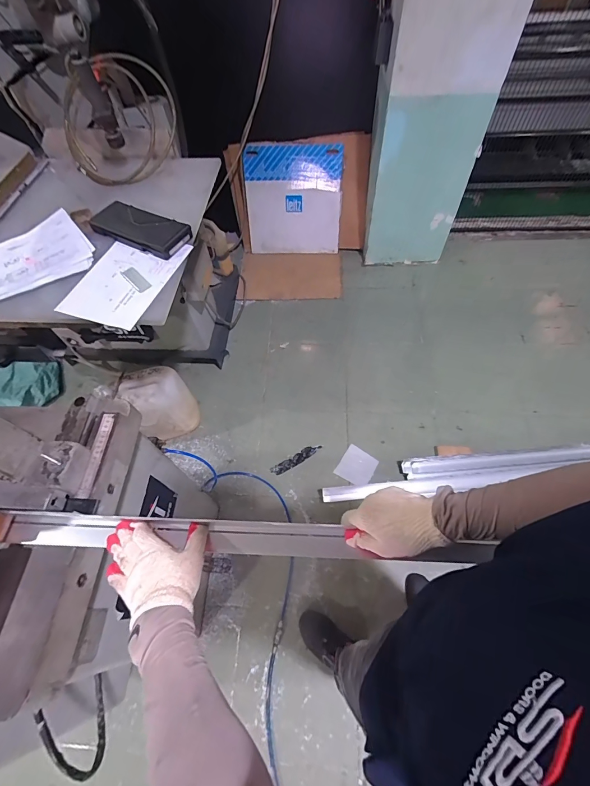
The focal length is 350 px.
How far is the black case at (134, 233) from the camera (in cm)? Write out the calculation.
Edge pixels: (95, 214), (184, 245)
True span ≈ 24.7 cm
Span in pixels = √((184 - 95)² + (245 - 214)²) = 94 px
Distance from the camera = focal length · true span / span in pixels = 350 · 24.7 / 94 = 92.0 cm
